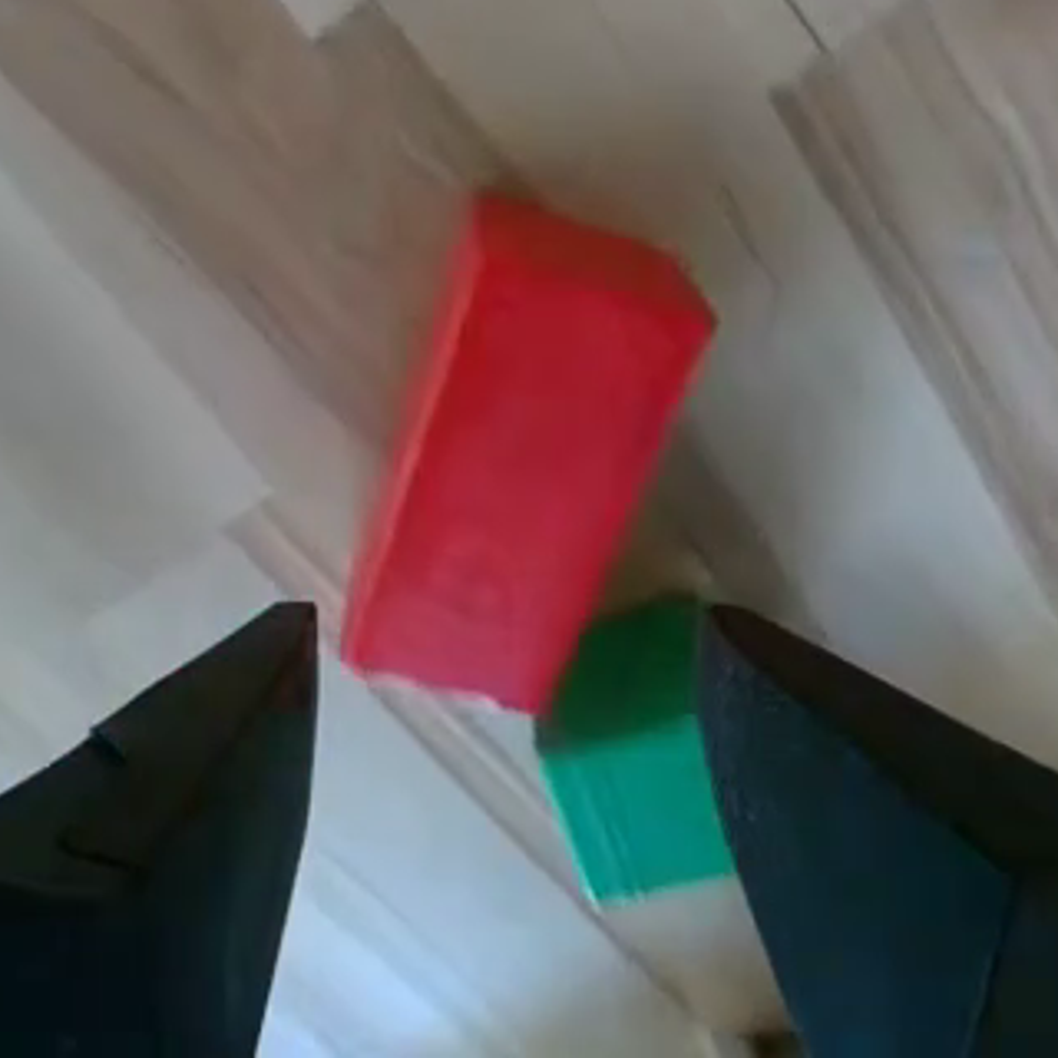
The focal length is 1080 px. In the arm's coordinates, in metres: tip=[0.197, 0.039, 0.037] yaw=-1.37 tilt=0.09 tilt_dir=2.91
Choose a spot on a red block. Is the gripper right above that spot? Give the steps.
Red block: at (576, 319)
Where the gripper would land: (517, 540)
Gap right in the image ≈ 0.006 m
Gap up in the image ≈ 0.027 m
Image right, in the arm's axes = (cos(yaw), sin(yaw)) = (cos(-1.37), sin(-1.37)) = (0.199, -0.980)
Image up, in the arm's axes = (-sin(yaw), cos(yaw)) = (0.980, 0.199)
Move = gap right · image right + gap up · image up = 0.006 · (0.199, -0.980) + 0.027 · (0.980, 0.199) = (0.028, -0.001) m
New position = tip + move = (0.197, 0.039) + (0.028, -0.001) = (0.225, 0.038) m
Length of the move = √(0.028² + (-0.001)²) = 0.028 m
Lined up (within 0.02 m)? 0.028 ≥ 0.02, so no
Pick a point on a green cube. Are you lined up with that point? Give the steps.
Green cube: at (623, 748)
Where the gripper would land: (517, 540)
Gap right in the image ≈ 0.016 m
Gap up in the image ≈ -0.034 m
Image right, in the arm's axes = (cos(yaw), sin(yaw)) = (cos(-1.37), sin(-1.37)) = (0.199, -0.980)
Image up, in the arm's axes = (-sin(yaw), cos(yaw)) = (0.980, 0.199)
Move = gap right · image right + gap up · image up = 0.016 · (0.199, -0.980) + (-0.034) · (0.980, 0.199) = (-0.030, -0.022) m
New position = tip + move = (0.197, 0.039) + (-0.030, -0.022) = (0.167, 0.017) m
Length of the move = √((-0.030)² + (-0.022)²) = 0.037 m
Lined up (within 0.02 m)? 0.037 ≥ 0.02, so no
